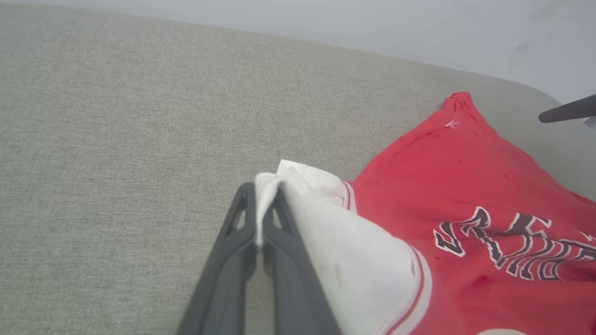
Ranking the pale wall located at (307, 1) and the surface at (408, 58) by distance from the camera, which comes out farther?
The surface at (408, 58).
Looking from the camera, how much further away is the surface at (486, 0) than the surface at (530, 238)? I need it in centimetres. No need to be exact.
37 cm.
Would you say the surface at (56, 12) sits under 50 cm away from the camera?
Yes.
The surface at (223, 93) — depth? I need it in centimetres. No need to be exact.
29 cm.
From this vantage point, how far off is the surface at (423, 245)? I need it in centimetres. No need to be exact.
24 cm.
